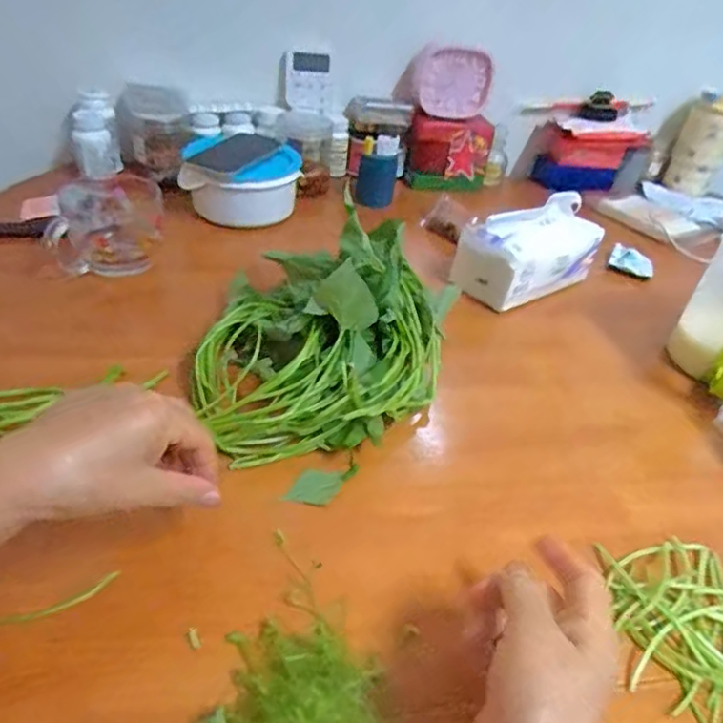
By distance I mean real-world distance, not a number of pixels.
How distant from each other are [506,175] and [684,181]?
0.330 m

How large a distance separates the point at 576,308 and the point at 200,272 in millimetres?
459

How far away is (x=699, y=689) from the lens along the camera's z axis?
13.72 inches

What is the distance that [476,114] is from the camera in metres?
1.015

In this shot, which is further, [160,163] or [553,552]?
[160,163]

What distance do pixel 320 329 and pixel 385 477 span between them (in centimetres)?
13.9

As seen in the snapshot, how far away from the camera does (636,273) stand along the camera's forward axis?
820 millimetres

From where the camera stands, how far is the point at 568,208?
0.713m

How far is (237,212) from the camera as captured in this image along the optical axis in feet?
2.651

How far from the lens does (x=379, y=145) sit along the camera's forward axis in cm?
90.7

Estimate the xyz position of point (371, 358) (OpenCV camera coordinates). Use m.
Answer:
(0.008, -0.002, 0.513)

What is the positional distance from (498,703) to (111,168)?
925 millimetres

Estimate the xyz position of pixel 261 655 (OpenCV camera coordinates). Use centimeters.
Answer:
(-5.9, 17.4, 32.4)

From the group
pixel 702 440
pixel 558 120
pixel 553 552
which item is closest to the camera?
pixel 553 552

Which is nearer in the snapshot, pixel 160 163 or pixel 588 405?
pixel 588 405

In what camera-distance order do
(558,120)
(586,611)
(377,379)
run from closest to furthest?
(586,611) < (377,379) < (558,120)

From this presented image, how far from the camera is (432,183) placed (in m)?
1.023

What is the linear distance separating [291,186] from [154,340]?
311 millimetres

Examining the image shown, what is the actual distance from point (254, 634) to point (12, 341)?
1.560 feet

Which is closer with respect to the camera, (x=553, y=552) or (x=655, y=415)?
(x=553, y=552)

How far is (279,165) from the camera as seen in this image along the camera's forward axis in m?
0.817

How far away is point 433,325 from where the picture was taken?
1.815 ft

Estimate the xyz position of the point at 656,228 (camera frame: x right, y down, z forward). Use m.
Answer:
(0.464, -0.206, 0.946)
